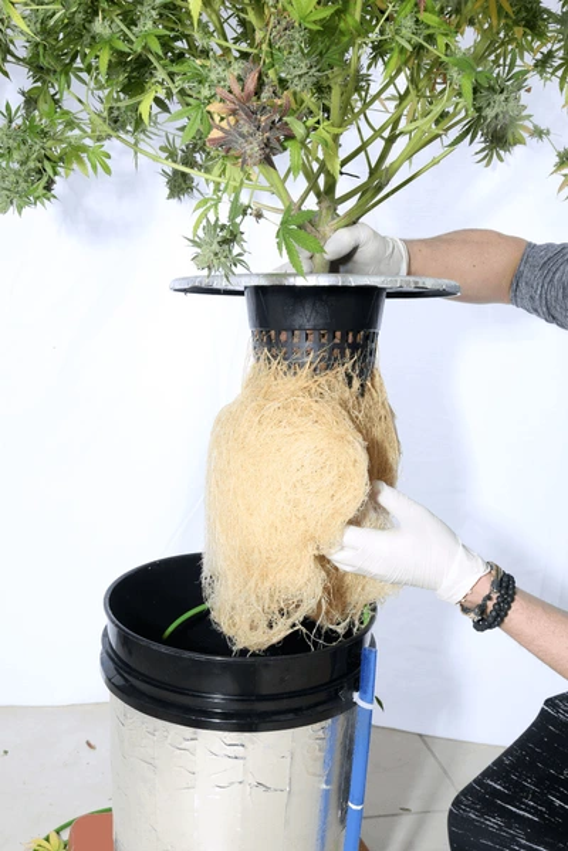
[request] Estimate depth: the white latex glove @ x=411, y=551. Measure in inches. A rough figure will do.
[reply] 57 inches.
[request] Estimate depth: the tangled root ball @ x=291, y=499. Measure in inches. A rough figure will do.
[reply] 53 inches.
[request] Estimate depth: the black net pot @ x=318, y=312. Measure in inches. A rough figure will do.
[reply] 54 inches.
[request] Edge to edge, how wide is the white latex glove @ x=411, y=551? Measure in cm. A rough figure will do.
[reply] 9 centimeters.
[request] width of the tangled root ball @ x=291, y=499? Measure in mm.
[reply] 191 millimeters.
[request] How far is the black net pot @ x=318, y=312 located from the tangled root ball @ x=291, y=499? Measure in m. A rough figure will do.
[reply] 0.20 meters.
